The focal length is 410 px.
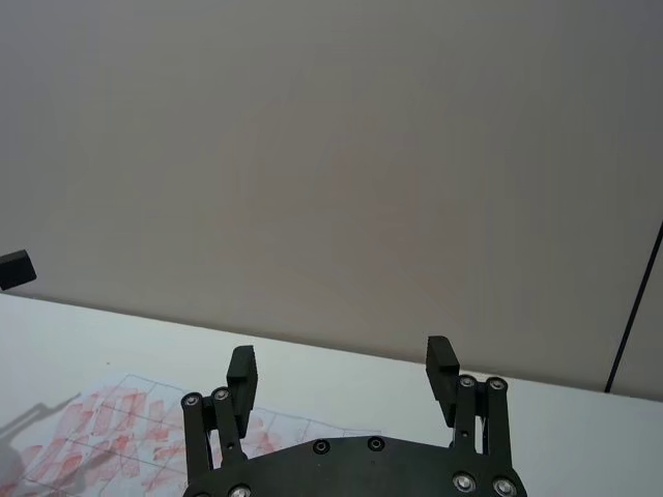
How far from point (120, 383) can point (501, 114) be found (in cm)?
42.8

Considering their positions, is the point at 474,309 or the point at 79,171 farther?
the point at 79,171

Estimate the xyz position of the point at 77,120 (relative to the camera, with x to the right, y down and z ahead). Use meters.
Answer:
(-0.271, -0.138, 0.434)

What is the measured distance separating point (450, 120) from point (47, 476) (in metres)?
0.43

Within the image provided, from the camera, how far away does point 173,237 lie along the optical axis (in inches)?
18.38

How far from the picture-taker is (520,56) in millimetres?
290

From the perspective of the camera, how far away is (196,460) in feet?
0.38

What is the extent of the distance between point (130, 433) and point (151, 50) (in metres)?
0.35

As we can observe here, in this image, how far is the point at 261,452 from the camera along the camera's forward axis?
13.40 inches

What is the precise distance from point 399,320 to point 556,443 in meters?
0.17

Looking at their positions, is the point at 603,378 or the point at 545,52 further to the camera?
the point at 603,378

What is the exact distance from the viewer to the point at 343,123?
35.1 centimetres

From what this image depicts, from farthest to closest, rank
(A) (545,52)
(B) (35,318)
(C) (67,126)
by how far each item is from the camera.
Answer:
(B) (35,318)
(C) (67,126)
(A) (545,52)

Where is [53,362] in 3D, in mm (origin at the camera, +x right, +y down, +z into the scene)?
(-295, 122, 431)

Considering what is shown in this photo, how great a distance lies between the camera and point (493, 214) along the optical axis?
0.35 meters

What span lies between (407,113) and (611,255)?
0.671 ft

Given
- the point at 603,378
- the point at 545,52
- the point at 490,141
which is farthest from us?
the point at 603,378

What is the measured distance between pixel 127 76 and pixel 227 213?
162mm

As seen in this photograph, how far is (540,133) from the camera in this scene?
308mm

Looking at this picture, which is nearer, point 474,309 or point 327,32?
point 327,32

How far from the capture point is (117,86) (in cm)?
40.2

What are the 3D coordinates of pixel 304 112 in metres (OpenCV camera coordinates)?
(-0.023, -0.120, 0.358)

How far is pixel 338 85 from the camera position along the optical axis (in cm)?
33.8
